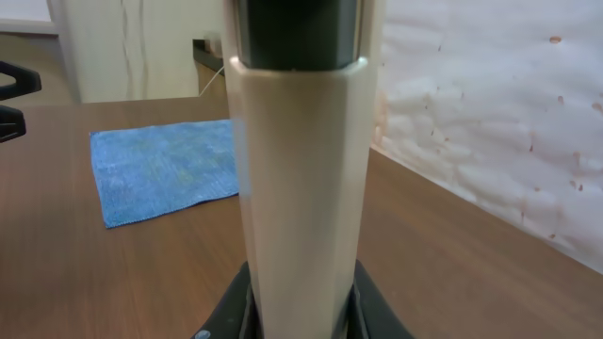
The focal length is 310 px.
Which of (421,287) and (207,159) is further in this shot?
(207,159)

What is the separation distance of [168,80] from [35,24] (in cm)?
58.4

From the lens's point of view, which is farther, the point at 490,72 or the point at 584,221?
the point at 490,72

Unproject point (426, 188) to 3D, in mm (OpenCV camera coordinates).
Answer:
(214, 29, 521)

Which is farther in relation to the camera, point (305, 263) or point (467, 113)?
point (467, 113)

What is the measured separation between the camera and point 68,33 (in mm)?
1216

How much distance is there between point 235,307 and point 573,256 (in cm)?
50.5

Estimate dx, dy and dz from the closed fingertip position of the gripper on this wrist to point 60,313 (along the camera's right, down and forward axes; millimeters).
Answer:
(-202, 90, 160)

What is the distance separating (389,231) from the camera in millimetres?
409

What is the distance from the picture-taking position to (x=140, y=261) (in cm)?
31.7

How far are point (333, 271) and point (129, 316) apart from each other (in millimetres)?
269

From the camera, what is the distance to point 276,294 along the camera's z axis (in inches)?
2.72

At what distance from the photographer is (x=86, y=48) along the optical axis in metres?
1.31

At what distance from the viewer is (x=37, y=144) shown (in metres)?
0.51

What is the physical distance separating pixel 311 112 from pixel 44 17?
4.801 feet

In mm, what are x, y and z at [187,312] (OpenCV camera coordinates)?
(-99, 125, 273)

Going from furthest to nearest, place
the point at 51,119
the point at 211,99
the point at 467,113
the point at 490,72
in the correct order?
1. the point at 211,99
2. the point at 51,119
3. the point at 467,113
4. the point at 490,72

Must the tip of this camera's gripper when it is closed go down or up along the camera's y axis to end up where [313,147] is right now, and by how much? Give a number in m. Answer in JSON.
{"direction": "up", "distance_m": 0.035}

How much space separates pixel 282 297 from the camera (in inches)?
2.72

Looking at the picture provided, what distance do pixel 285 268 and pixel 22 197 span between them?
1.548 ft

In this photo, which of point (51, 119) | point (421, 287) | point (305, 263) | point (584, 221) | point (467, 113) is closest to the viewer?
point (305, 263)

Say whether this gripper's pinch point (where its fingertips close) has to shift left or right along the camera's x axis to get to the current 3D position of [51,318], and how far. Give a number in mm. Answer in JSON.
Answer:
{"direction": "left", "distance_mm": 206}

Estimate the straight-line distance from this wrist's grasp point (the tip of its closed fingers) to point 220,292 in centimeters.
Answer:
22.8

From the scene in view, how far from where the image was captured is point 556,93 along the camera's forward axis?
0.39 m

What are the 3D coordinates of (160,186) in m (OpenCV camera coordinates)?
(-0.196, 0.022, 0.434)

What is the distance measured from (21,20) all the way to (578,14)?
1.47 metres

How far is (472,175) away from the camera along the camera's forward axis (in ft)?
1.62
